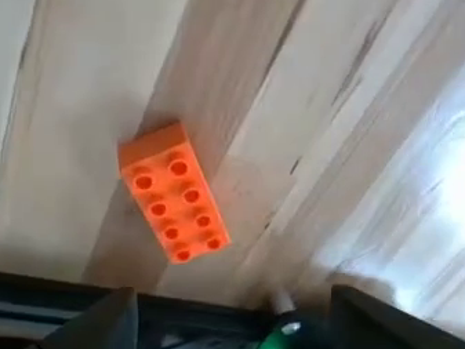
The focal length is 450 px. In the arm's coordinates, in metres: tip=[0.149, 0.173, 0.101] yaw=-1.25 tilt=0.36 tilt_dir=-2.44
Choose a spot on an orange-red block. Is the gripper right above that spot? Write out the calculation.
Orange-red block: at (162, 171)
Going straight down, the gripper lands at: (185, 102)
Error right in the picture ≈ -0.013 m
Error up in the picture ≈ -0.022 m
Picture right, in the arm's axes = (cos(yaw), sin(yaw)) = (cos(-1.25), sin(-1.25)) = (0.315, -0.949)
Picture up, in the arm's axes = (-sin(yaw), cos(yaw)) = (0.949, 0.315)
Move = error right * picture right + error up * picture up = -0.013 * (0.315, -0.949) + (-0.022) * (0.949, 0.315) = (-0.025, 0.005) m
New position = tip + move = (0.149, 0.173) + (-0.025, 0.005) = (0.124, 0.178) m
Length of the move = sqrt((-0.025)^2 + 0.005^2) = 0.025 m
Lined up (within 0.02 m)? 0.025 >= 0.02, so no
